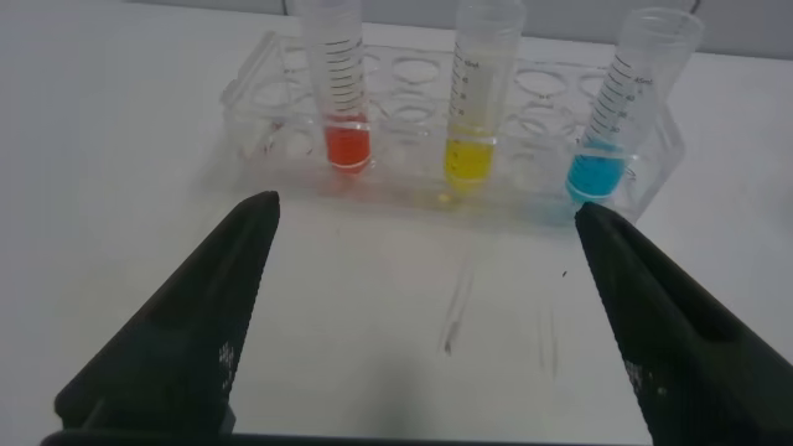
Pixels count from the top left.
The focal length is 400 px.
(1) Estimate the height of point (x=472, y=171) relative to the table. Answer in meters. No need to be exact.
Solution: ~0.04 m
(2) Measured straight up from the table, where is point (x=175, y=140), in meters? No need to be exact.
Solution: ~0.00 m
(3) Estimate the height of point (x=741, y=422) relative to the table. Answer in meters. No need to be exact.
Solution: ~0.13 m
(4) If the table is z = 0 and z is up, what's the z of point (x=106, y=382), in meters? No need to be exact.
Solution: ~0.14 m
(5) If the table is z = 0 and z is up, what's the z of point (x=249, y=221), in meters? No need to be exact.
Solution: ~0.12 m
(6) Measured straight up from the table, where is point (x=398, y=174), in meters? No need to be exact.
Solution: ~0.02 m
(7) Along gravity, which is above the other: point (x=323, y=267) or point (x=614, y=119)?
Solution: Point (x=614, y=119)
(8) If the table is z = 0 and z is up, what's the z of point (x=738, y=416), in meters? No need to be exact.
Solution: ~0.13 m
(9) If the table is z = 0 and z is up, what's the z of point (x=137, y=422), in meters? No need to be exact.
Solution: ~0.14 m
